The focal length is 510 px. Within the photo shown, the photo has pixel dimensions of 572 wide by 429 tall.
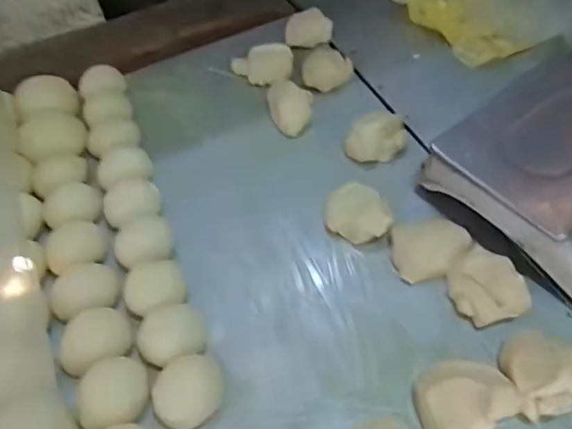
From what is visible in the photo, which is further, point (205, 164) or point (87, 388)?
point (205, 164)

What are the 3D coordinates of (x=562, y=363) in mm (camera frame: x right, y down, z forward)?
(336, 181, 614)

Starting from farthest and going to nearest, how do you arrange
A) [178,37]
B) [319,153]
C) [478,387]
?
[178,37]
[319,153]
[478,387]

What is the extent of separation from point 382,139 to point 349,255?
0.235 meters

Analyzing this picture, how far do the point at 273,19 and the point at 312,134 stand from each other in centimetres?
37.6

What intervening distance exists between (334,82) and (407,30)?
27.5 centimetres

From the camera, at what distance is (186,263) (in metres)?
0.780

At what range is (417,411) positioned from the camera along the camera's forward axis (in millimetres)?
617

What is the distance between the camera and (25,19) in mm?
1155

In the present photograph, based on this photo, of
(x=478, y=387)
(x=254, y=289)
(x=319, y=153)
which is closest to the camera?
(x=478, y=387)

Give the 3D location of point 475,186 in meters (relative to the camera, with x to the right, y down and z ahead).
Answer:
(0.279, -0.041, 0.742)

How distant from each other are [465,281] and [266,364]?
295mm

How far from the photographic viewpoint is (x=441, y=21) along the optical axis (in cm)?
103.9

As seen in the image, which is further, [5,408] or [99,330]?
[99,330]

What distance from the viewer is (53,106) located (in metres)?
0.978

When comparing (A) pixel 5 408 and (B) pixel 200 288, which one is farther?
(B) pixel 200 288

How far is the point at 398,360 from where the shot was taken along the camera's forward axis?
2.182 feet

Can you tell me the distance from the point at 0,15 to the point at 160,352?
0.911 meters

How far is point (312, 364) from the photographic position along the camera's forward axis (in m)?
0.671

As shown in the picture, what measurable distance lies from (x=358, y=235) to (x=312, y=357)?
196 millimetres

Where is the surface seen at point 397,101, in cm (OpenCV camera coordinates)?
(27.3, -27.6, 123.8)

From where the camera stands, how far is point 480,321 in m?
0.673

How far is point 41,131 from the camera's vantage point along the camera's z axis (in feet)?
3.061
